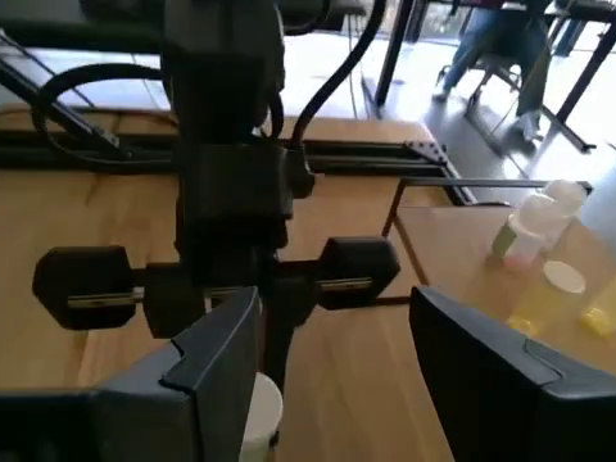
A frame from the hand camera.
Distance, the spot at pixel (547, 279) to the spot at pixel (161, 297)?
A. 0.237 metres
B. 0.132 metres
A. 0.237 metres
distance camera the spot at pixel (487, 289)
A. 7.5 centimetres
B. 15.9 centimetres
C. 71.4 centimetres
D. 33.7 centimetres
D. 33.7 centimetres
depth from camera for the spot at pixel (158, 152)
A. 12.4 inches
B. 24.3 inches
B. 24.3 inches
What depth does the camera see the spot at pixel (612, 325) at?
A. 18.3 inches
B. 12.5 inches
B. 12.5 inches
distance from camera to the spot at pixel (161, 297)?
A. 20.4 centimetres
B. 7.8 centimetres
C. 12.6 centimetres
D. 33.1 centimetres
A. 20.4 centimetres
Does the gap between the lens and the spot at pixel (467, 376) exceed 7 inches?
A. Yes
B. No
B. No
